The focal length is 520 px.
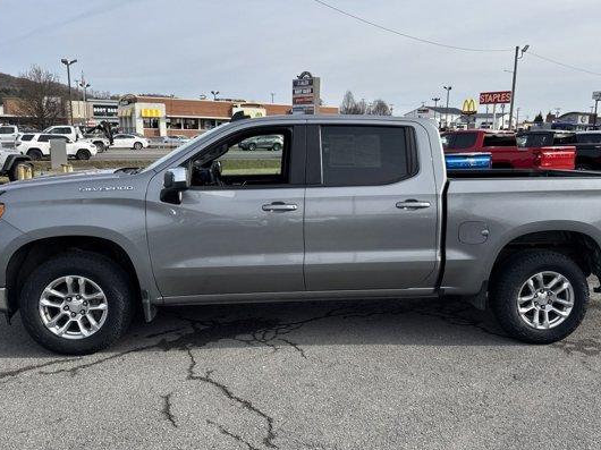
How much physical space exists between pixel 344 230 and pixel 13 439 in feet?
8.39

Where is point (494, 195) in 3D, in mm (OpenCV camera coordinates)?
(1569, -238, 4158)

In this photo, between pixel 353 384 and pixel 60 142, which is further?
pixel 60 142

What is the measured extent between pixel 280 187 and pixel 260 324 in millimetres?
1437

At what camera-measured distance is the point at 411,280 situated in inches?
168

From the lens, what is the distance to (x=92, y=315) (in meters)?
4.13

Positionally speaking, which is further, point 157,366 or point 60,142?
point 60,142

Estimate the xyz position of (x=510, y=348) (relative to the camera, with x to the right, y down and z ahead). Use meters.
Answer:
(1.74, 1.02, 4.29)

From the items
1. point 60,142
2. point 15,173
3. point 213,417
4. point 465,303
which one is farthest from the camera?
point 60,142

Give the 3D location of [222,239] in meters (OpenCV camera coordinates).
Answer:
(-0.60, 0.11, 4.04)

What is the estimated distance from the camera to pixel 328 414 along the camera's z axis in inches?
130

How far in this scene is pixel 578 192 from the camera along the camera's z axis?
4.21m

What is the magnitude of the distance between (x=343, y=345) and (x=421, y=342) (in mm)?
671

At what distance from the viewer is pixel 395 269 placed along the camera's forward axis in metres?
4.19

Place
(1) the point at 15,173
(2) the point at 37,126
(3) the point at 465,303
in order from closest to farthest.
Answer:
(3) the point at 465,303, (1) the point at 15,173, (2) the point at 37,126

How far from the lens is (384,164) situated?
4199 millimetres

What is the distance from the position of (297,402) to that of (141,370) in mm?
1266

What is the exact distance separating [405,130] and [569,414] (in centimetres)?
237

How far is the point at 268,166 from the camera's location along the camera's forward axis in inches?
204

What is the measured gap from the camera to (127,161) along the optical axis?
25.4 meters

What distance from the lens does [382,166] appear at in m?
4.20

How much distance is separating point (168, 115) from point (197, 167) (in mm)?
72715
